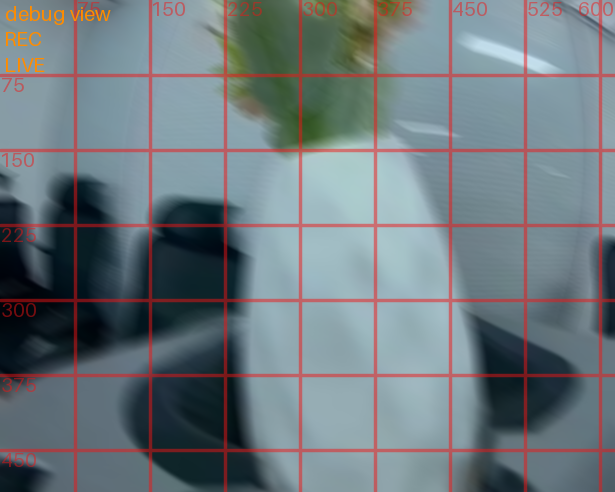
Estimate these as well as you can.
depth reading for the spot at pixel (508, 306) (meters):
0.744
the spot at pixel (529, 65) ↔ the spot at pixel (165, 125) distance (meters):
1.596
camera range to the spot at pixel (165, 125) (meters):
0.848
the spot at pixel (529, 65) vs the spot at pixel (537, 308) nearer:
spot at pixel (529, 65)
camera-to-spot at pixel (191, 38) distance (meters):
0.739
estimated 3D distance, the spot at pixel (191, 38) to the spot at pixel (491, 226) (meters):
1.519
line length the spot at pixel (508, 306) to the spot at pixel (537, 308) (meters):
0.179
